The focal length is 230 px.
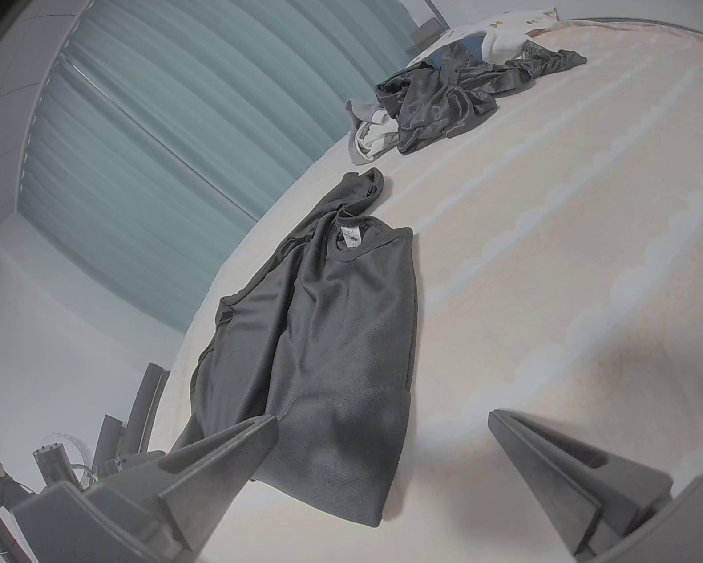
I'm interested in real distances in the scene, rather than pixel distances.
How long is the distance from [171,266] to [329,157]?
1.749 metres

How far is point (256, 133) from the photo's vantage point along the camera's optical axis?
4.313ft

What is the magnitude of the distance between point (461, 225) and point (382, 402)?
138mm

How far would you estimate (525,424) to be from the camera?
0.065 meters

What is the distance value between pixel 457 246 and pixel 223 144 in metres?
1.731

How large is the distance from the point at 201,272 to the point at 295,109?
1.483 meters

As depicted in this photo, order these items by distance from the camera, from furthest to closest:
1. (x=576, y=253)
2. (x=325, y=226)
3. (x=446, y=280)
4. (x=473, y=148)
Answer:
(x=325, y=226) → (x=473, y=148) → (x=446, y=280) → (x=576, y=253)

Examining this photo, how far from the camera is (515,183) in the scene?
0.146 m

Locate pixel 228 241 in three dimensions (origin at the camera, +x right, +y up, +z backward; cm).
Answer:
(-97.4, 32.4, -173.0)

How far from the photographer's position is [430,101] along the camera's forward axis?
25.4 centimetres

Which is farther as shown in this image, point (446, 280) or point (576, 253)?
point (446, 280)

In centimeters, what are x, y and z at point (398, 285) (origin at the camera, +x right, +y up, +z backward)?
(3.3, -0.2, -16.0)

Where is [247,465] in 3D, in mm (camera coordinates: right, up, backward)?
(-39, -64, -64)

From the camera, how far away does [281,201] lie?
107.0 cm

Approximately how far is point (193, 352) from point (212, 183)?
4.285 feet

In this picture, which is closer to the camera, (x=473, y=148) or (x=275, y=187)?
(x=473, y=148)

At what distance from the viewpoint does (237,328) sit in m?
0.387

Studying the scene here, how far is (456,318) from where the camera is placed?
0.401 feet

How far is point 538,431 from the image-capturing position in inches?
2.33

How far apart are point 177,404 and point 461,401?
699mm

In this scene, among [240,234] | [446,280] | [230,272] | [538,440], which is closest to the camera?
[538,440]

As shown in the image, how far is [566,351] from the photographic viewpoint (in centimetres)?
7.1
